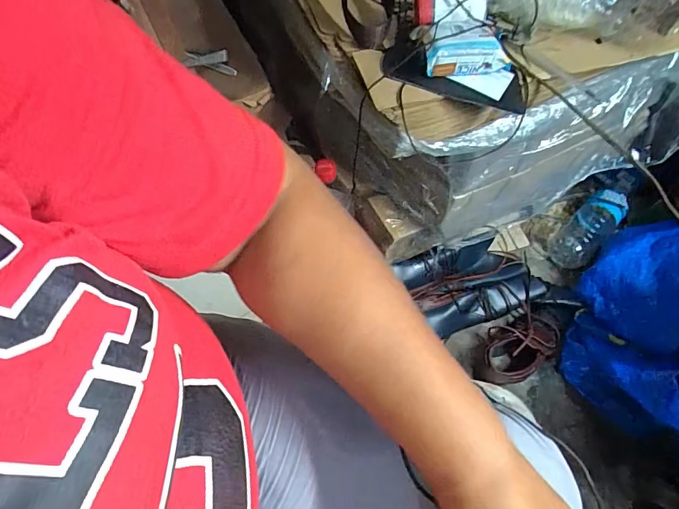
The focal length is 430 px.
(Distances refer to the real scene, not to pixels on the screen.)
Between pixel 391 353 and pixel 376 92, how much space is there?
29.4 centimetres

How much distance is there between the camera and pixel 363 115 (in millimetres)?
462

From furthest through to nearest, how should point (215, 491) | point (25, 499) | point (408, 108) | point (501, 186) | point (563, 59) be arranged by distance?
1. point (501, 186)
2. point (563, 59)
3. point (408, 108)
4. point (215, 491)
5. point (25, 499)

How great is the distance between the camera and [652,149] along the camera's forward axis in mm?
617

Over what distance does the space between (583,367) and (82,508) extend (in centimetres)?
79.9

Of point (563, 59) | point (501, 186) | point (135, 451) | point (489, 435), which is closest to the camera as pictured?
point (135, 451)

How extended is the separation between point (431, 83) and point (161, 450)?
410 millimetres

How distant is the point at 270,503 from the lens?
0.277m

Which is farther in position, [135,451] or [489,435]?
[489,435]

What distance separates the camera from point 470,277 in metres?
0.764

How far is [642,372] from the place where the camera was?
1.947 ft

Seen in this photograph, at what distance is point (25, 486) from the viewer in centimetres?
11.4

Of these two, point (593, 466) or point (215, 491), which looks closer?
point (215, 491)

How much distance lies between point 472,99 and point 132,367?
40.0 centimetres

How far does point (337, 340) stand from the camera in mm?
233

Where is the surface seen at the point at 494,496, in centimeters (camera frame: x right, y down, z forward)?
(7.9, 12.2, 21.5)

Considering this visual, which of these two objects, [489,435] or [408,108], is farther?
[408,108]

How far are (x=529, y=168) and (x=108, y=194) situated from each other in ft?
1.857

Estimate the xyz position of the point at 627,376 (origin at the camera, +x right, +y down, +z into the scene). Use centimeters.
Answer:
(40.9, 17.4, 60.5)

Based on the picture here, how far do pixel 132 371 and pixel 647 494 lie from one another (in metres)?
0.820

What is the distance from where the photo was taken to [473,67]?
430 mm

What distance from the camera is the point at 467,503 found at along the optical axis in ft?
0.711

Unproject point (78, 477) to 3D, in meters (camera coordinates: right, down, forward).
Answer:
(-0.076, 0.065, 0.124)
